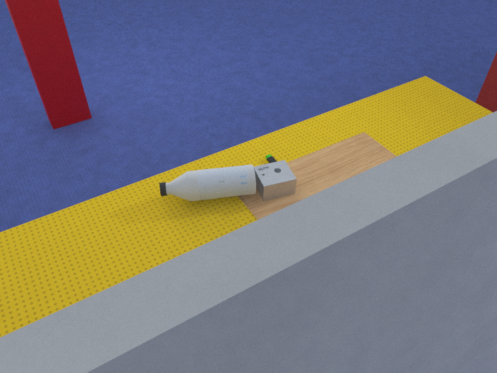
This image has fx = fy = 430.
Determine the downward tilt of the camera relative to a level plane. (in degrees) 43
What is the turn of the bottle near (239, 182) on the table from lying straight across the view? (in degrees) 10
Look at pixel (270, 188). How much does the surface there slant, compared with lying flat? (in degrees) 89
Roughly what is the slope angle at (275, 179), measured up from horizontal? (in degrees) 2
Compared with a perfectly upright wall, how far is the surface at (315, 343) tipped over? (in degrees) 0
